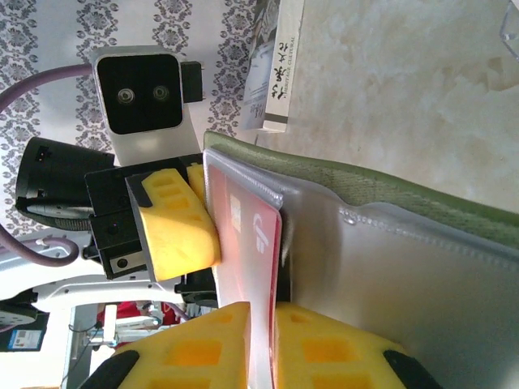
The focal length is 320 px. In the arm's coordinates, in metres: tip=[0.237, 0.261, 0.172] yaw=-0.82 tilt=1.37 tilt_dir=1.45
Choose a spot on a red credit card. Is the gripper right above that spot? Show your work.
Red credit card: pixel (247, 222)
Where the gripper would land: right of the picture
Error right in the picture ≈ 0.000 m
Error up in the picture ≈ 0.029 m
Picture right, in the arm's axes = (cos(yaw), sin(yaw)) = (cos(-0.82), sin(-0.82)) = (0.682, -0.731)
Picture up, in the arm's axes = (-sin(yaw), cos(yaw)) = (0.731, 0.682)
Move = error right × picture right + error up × picture up = 0.000 × (0.682, -0.731) + 0.029 × (0.731, 0.682) = (0.021, 0.020) m
Goal = tip + move = (0.237, 0.261) + (0.021, 0.020) = (0.258, 0.281) m
Distance to move = √(0.021² + 0.020²) = 0.029 m
Lined up (within 0.02 m)? 0.029 ≥ 0.02, so no
